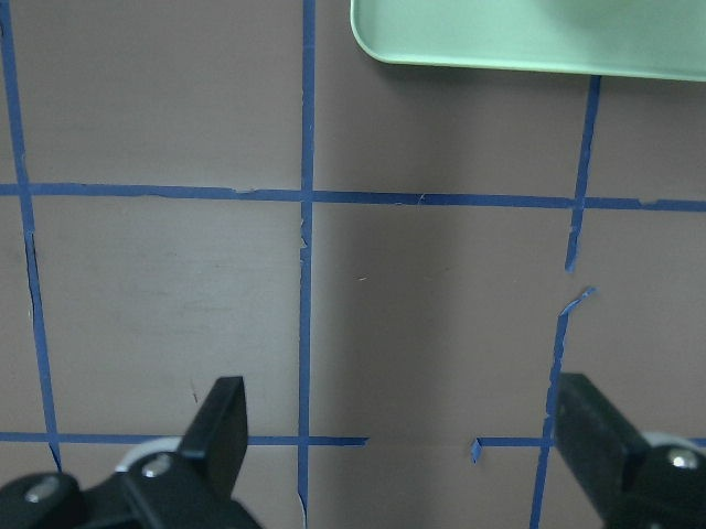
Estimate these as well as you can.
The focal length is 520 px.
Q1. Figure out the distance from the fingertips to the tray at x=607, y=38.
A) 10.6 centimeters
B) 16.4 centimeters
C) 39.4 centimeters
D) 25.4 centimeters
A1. C) 39.4 centimeters

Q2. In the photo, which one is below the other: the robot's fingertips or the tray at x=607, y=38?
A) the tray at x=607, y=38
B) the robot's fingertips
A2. B) the robot's fingertips

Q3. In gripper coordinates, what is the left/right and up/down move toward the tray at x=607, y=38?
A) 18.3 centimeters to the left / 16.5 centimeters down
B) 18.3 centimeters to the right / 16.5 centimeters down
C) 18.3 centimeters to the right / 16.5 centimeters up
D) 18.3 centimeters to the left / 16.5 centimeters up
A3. C) 18.3 centimeters to the right / 16.5 centimeters up

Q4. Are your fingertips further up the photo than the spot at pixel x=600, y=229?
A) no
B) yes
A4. A) no

